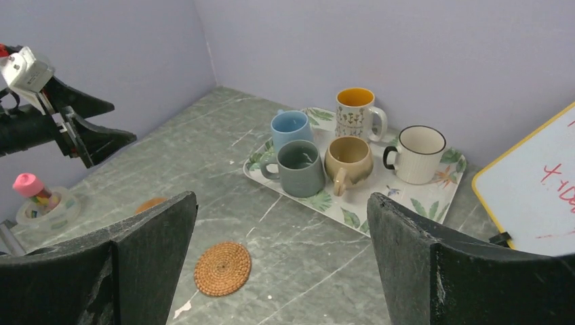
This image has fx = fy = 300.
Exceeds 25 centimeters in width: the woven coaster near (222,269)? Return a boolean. false
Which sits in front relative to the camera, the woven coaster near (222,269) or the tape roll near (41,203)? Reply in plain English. Between the woven coaster near (222,269) and the tape roll near (41,203), the one closer to the camera is the woven coaster.
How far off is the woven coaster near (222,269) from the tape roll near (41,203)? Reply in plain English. From the tape roll near (41,203) to the woven coaster near (222,269) it is 0.446 meters.
